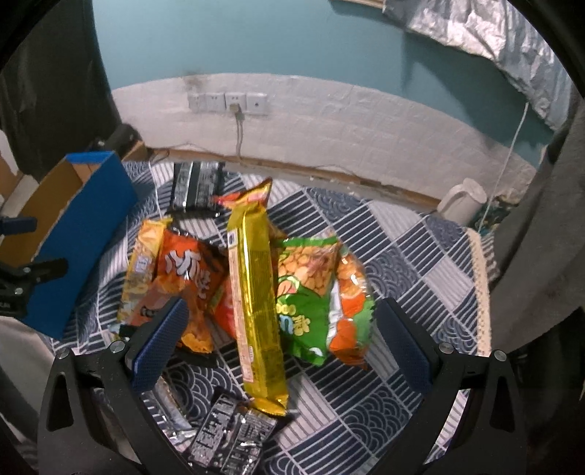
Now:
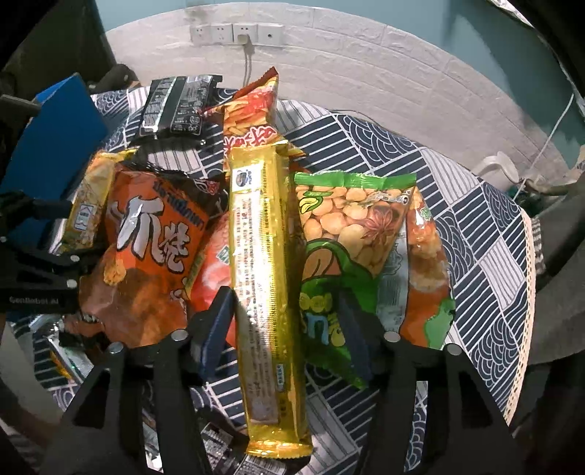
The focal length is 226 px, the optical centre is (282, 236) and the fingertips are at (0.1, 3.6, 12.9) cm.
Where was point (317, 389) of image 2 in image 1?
[302, 370]
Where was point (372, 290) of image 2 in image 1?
[323, 303]
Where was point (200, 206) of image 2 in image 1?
[218, 261]
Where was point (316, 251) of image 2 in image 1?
[283, 282]
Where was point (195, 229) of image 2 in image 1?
[215, 275]
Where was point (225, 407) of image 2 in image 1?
[239, 384]
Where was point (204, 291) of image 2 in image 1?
[225, 309]
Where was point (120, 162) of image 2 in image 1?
[165, 229]
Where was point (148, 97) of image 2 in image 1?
[174, 178]
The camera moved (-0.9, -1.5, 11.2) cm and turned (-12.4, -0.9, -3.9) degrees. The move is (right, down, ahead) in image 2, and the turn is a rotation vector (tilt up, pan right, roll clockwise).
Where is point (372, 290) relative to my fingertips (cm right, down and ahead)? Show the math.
In image 1: (323, 303)
Lens distortion: too large to triangulate
Estimated depth ≈ 11.5 cm
Right of the camera ≈ 4.9 cm
Down from the camera ≈ 3.0 cm
From the fingertips = (right, down, depth) - fingertips = (4.9, 3.0, 11.5) - (0.1, 3.6, 12.9) = (4.8, -0.6, -1.4) cm
If I closed now, would that point be between the fingertips? maybe
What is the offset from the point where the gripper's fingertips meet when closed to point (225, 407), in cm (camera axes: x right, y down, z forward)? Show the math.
In image 1: (239, 384)
Lens distortion: too large to triangulate
Estimated depth ≈ 13.1 cm
Right of the camera ≈ -4.4 cm
Down from the camera ≈ 13.0 cm
From the fingertips = (right, down, depth) - fingertips = (-4.4, 13.0, 13.1) - (0.1, 3.6, 12.9) = (-4.5, 9.4, 0.2) cm
If I closed now, would that point be between the fingertips? no
